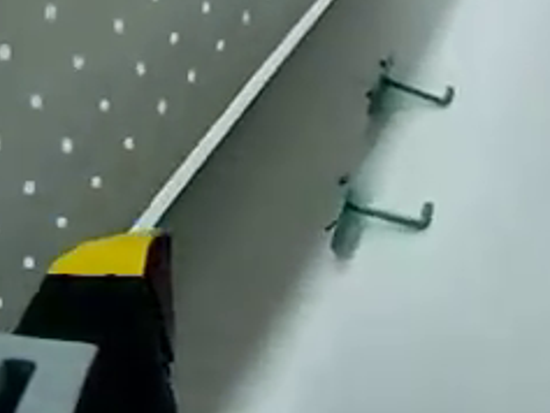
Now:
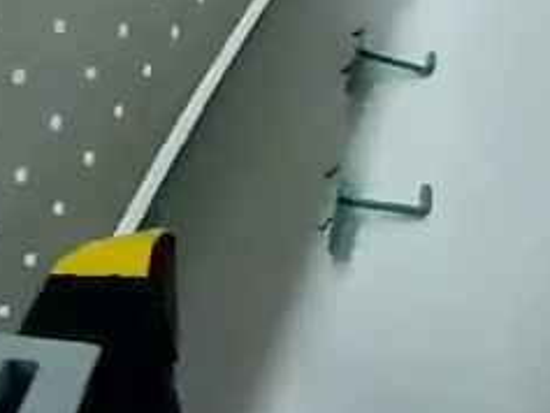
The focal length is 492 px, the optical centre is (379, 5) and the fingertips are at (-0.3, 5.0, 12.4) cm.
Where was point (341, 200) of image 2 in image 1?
[348, 206]
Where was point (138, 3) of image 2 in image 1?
[157, 46]
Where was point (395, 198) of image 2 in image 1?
[399, 210]
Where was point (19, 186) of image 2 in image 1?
[27, 197]
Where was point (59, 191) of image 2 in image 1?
[64, 207]
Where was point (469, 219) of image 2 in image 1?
[473, 234]
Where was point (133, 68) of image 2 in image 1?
[148, 104]
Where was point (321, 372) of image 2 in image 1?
[318, 365]
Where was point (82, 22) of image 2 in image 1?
[100, 59]
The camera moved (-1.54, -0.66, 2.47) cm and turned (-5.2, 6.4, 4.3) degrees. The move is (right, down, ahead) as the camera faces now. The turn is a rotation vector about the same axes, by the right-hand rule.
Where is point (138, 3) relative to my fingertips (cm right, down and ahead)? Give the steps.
Same point in image 1: (157, 46)
Lens distortion: too large to triangulate
Depth: about 19.7 cm
Right of the camera: about -10.6 cm
Down from the camera: about -0.1 cm
Offset = (right, down, depth) - fingertips = (-10.6, -0.1, 19.7) - (-0.3, 5.0, 12.4) = (-10.3, -5.1, 7.3) cm
Between the fingers? no
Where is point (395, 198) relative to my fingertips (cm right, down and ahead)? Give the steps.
Same point in image 1: (399, 210)
Lens distortion: too large to triangulate
Depth: about 20.4 cm
Right of the camera: about 0.7 cm
Down from the camera: about 8.4 cm
Offset = (right, down, depth) - fingertips = (0.7, 8.4, 20.4) - (-0.3, 5.0, 12.4) = (1.0, 3.4, 8.0) cm
Between the fingers? no
